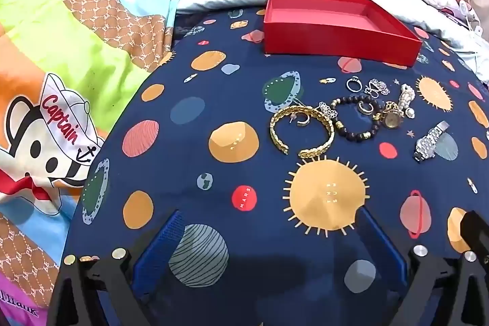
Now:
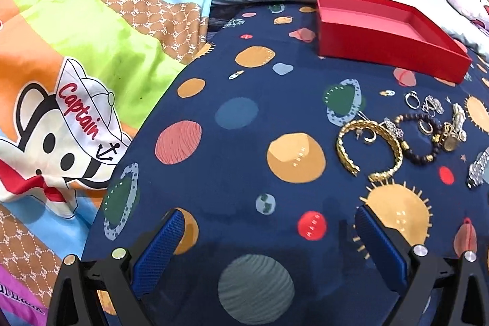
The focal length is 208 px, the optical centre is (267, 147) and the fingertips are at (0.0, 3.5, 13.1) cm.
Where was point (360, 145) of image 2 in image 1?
[293, 128]
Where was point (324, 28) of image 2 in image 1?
[268, 28]
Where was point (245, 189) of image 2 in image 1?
[189, 171]
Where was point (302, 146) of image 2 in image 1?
[240, 132]
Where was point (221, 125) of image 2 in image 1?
[174, 121]
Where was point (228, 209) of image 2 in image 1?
[175, 188]
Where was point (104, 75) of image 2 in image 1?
[80, 86]
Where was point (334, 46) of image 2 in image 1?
[278, 43]
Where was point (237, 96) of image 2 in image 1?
[189, 96]
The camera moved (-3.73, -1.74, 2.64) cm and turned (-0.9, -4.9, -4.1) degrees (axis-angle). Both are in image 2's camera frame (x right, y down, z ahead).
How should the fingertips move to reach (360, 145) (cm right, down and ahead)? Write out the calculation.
Match in image 1: (293, 128)
Lens distortion: too large to triangulate
Depth by eye ≈ 16.5 cm
Right of the camera ≈ 7.9 cm
Down from the camera ≈ -0.1 cm
Offset = (right, down, depth) − fingertips = (7.9, -0.1, 16.5) − (0.0, 3.5, 13.1) = (7.9, -3.6, 3.4) cm
Between the fingers? no
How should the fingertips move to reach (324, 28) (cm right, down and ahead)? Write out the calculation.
Match in image 1: (268, 28)
Lens distortion: too large to triangulate
Depth by eye ≈ 21.3 cm
Right of the camera ≈ 6.7 cm
Down from the camera ≈ -14.1 cm
Offset = (right, down, depth) − fingertips = (6.7, -14.1, 21.3) − (0.0, 3.5, 13.1) = (6.7, -17.6, 8.2) cm
Between the fingers? no
